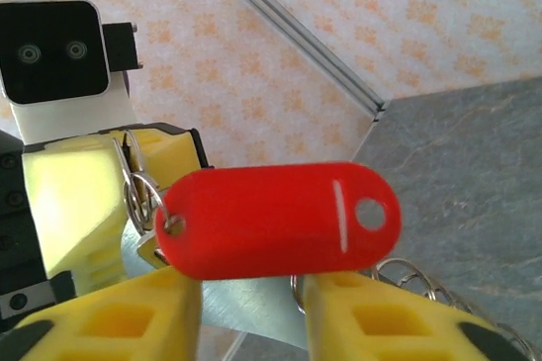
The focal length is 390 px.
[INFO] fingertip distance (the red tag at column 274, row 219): 3cm
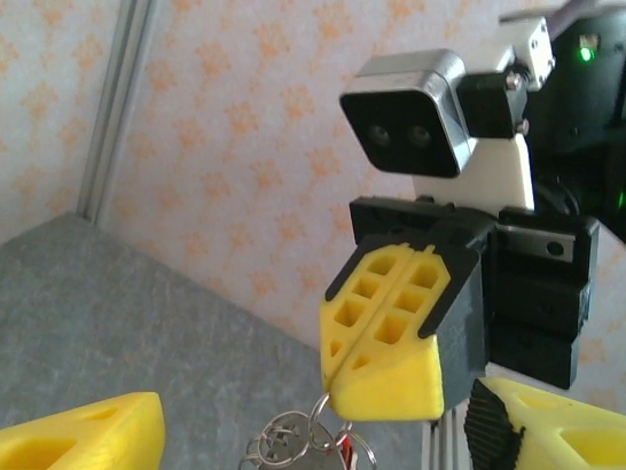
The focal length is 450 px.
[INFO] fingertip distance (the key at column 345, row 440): 8cm
